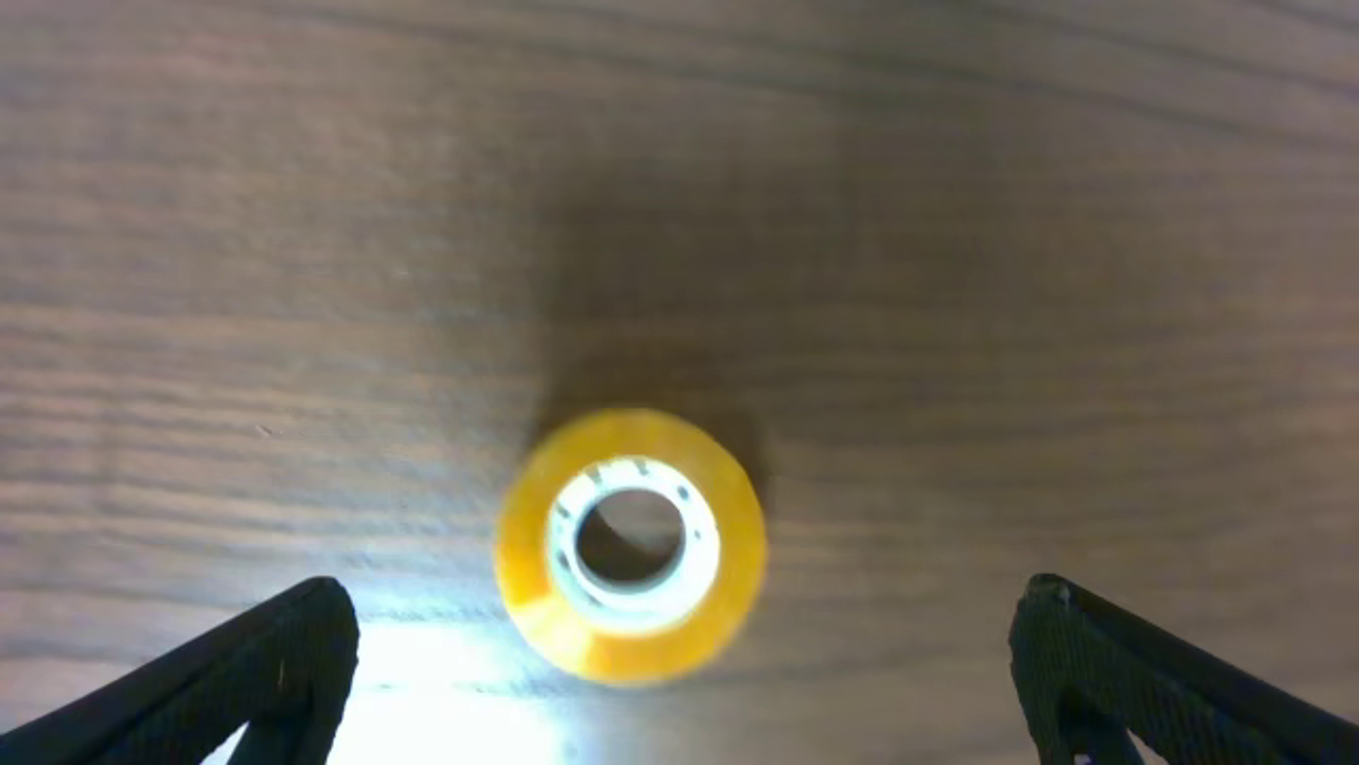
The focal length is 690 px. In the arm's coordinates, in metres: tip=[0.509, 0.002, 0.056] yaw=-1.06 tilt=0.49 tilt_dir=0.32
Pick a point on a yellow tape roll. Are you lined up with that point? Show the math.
Yellow tape roll: pixel (629, 634)
Spot straight below the gripper: (646, 543)
Gap right in the picture: about -0.005 m
Gap up in the picture: about -0.015 m
Picture right, in the arm's axes = (cos(yaw), sin(yaw)) = (cos(-1.06), sin(-1.06)) = (0.489, -0.872)
Picture up, in the arm's axes = (-sin(yaw), cos(yaw)) = (0.872, 0.489)
Move = gap right * picture right + gap up * picture up = -0.005 * (0.489, -0.872) + (-0.015) * (0.872, 0.489) = (-0.016, -0.003) m
Target = tip + move = (0.509, 0.002) + (-0.016, -0.003) = (0.493, -0.001) m
Length of the move = sqrt((-0.016)^2 + (-0.003)^2) = 0.016 m
Lined up (within 0.02 m)? 0.016 < 0.02, so yes
